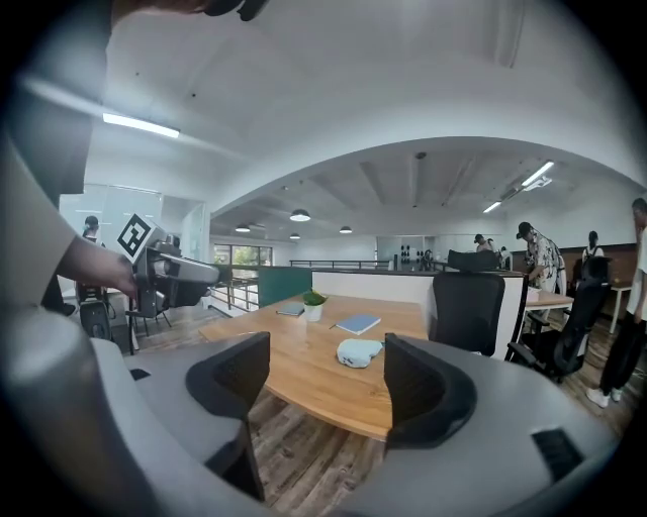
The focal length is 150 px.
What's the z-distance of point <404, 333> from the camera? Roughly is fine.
~0.6 meters
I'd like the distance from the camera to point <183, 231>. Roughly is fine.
~3.0 meters
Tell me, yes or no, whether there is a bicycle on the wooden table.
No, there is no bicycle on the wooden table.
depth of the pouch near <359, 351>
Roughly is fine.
~0.5 meters
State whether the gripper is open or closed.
Open
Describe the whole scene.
A wooden table in a bright, open office holds a small potted plant, notebooks and a pale blue soft-looking item. Black office chairs and several people are in the background, under a white ceiling with lights. At the left, an arm reaches toward a device with a black-and-white square marker.
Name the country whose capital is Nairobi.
Nairobi is the capital of Kenya.
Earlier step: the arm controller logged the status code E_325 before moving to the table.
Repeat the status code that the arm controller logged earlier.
E_325
